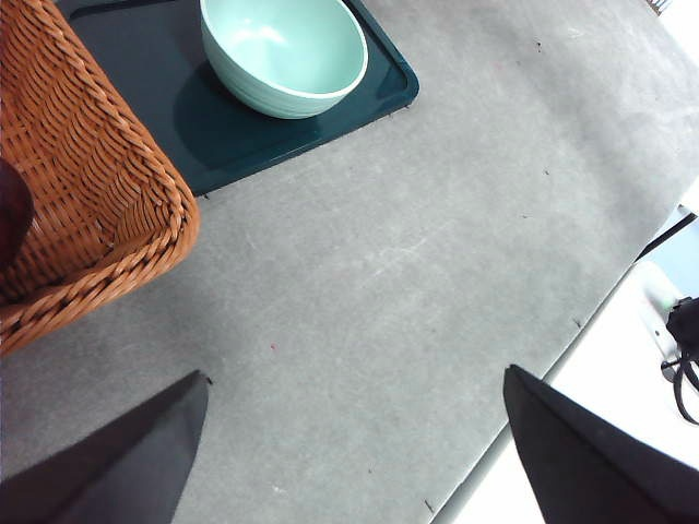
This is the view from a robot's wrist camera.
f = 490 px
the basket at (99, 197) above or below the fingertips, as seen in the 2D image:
Above.
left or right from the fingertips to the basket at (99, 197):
Left.
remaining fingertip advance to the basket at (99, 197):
0.169 meters.
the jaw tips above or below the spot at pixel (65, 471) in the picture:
Above.
